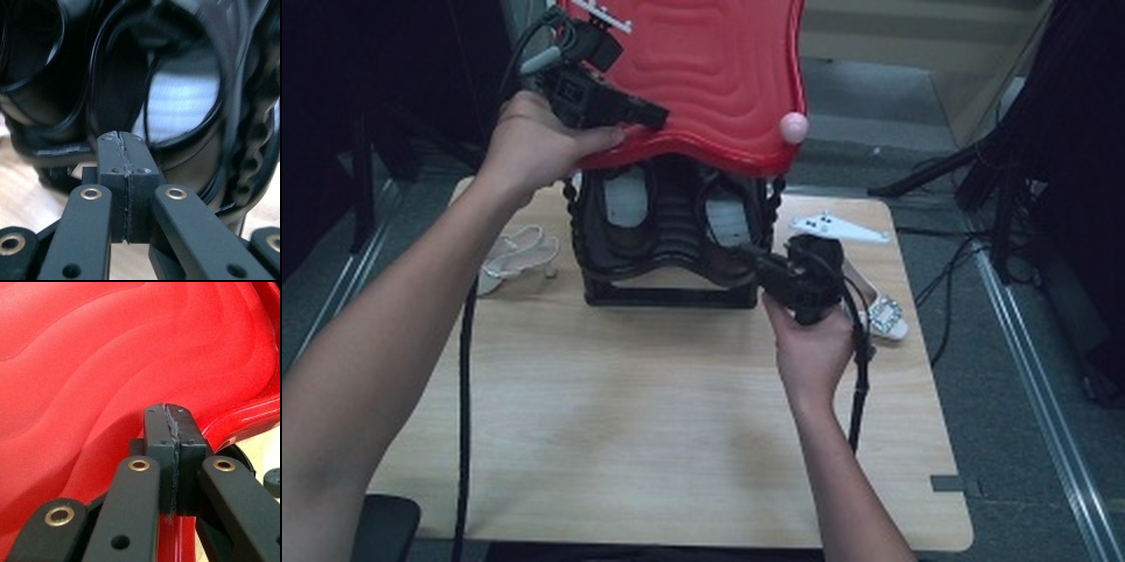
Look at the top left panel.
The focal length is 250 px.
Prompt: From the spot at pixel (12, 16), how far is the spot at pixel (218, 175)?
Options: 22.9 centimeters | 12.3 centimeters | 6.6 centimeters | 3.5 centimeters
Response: 22.9 centimeters

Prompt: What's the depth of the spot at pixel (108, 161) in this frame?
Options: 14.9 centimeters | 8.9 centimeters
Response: 8.9 centimeters

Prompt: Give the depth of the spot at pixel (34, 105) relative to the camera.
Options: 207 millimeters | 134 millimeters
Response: 207 millimeters

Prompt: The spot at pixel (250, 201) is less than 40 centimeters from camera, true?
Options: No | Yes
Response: Yes

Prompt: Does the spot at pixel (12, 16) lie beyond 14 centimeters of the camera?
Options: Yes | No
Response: Yes

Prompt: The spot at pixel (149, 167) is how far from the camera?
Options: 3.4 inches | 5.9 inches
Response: 3.4 inches

